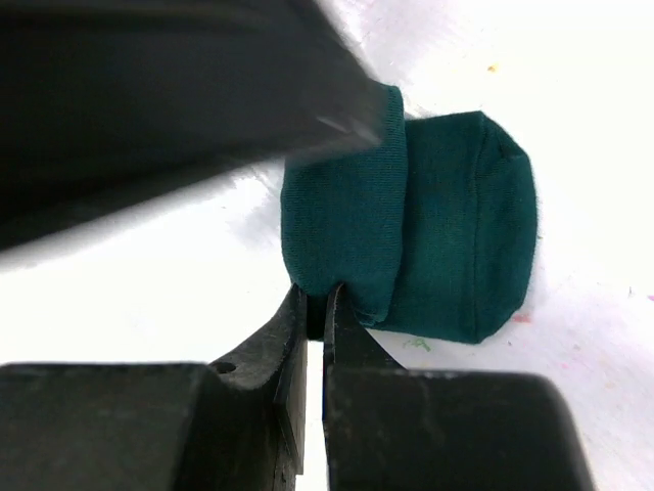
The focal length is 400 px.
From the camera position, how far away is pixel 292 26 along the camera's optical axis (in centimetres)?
6.4

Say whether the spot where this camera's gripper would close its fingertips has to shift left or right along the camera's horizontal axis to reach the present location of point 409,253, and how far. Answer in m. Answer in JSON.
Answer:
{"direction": "right", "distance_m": 0.033}

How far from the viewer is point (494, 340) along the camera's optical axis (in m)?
0.150

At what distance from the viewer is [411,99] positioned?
0.156 meters

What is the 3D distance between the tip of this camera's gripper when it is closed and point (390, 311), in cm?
2.9

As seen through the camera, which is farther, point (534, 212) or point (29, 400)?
point (534, 212)

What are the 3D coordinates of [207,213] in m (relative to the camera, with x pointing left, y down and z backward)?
(0.061, -0.014, -0.191)

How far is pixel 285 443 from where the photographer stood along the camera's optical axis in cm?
5.9

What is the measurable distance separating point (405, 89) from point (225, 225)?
0.099 m

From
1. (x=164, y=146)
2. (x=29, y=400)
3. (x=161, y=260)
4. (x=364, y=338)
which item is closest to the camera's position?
(x=29, y=400)

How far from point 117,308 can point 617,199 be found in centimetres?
23.3

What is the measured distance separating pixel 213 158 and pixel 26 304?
24.8 cm

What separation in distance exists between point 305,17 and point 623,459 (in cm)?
16.9

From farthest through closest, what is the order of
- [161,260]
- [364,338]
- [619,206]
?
[161,260] > [619,206] > [364,338]

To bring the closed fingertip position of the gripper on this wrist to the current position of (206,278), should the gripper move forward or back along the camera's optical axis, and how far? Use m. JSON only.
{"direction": "forward", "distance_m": 0.044}

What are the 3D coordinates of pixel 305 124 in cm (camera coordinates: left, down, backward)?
(0.5, -2.1, -7.2)

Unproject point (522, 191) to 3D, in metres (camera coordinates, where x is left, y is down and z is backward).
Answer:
(-0.066, -0.018, -0.140)

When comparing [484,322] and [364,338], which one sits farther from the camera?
[484,322]

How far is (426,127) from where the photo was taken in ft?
0.492

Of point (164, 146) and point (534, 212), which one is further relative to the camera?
point (534, 212)

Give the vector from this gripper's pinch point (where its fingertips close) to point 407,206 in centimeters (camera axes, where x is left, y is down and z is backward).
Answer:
(-3.3, -3.3, -0.4)

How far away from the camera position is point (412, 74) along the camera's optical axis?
6.10 inches

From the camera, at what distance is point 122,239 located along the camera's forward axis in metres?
0.211

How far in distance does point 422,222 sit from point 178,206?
11.9 cm

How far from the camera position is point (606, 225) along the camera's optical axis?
136mm

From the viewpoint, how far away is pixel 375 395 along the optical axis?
0.032 metres

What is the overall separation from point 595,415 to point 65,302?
263 mm
